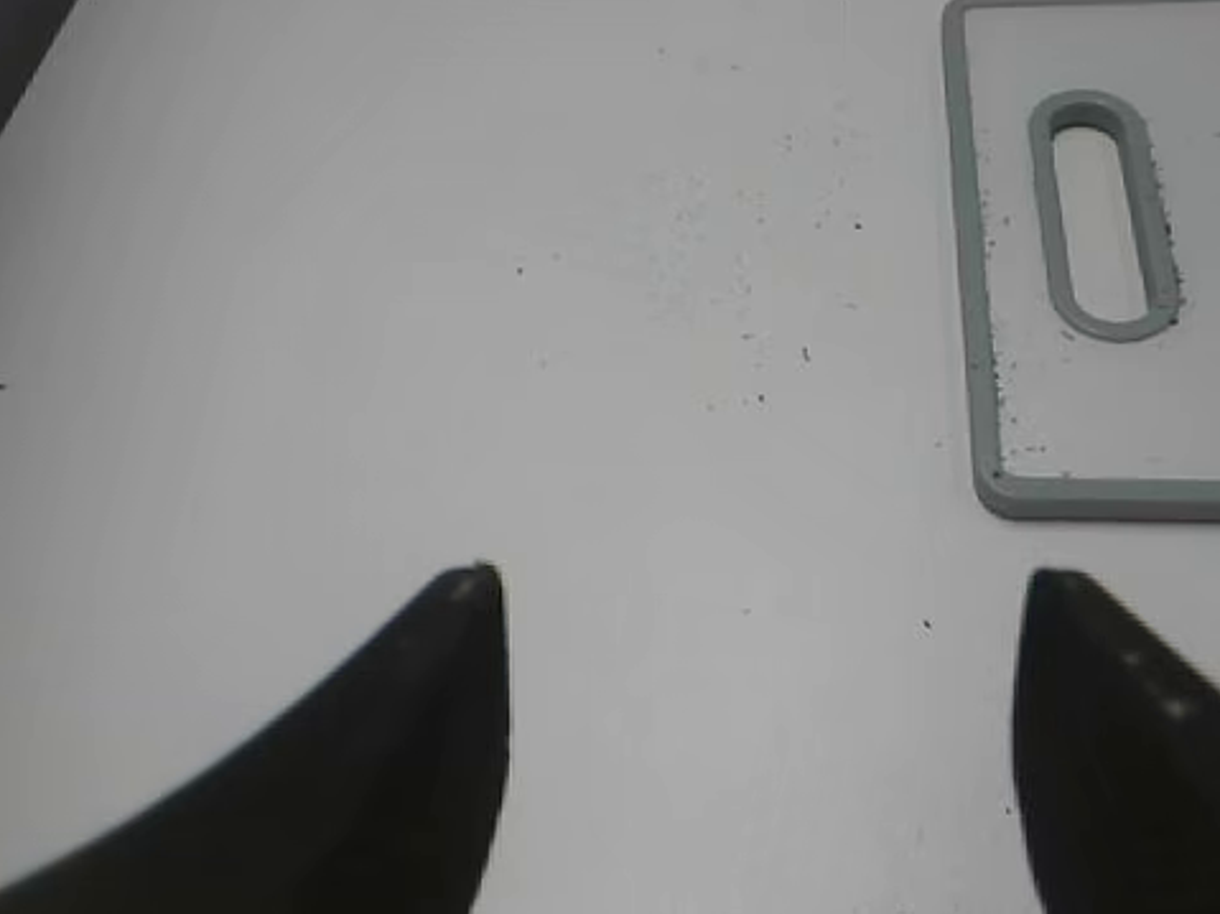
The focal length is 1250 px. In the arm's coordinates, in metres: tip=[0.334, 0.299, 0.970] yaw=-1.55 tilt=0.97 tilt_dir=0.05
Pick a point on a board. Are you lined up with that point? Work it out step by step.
Board: pixel (981, 268)
Where the gripper would land if it went straight down: below the image
Gap right in the image ≈ 0.070 m
Gap up in the image ≈ 0.219 m
Image right, in the arm's axes = (cos(yaw), sin(yaw)) = (cos(-1.55), sin(-1.55)) = (0.021, -1.000)
Image up, in the arm's axes = (-sin(yaw), cos(yaw)) = (1.000, 0.021)
Move = gap right × image right + gap up × image up = 0.070 × (0.021, -1.000) + 0.219 × (1.000, 0.021) = (0.220, -0.065) m
Target = tip + move = (0.334, 0.299) + (0.220, -0.065) = (0.554, 0.234) m
Length of the move = √(0.220² + (-0.065)²) = 0.229 m
Lined up (within 0.02 m)? 0.229 ≥ 0.02, so no
